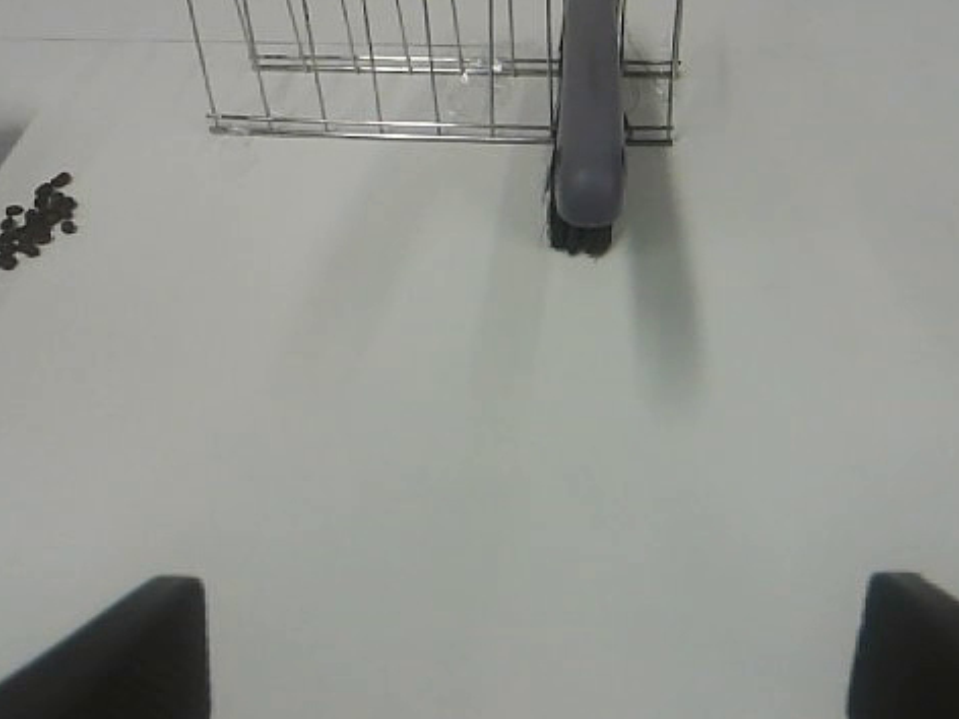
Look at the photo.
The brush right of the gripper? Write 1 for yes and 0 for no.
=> 1
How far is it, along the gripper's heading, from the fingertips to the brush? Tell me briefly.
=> About 41.2 cm.
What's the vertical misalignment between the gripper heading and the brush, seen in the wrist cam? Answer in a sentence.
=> Moving 2.8 cm up aligns it.
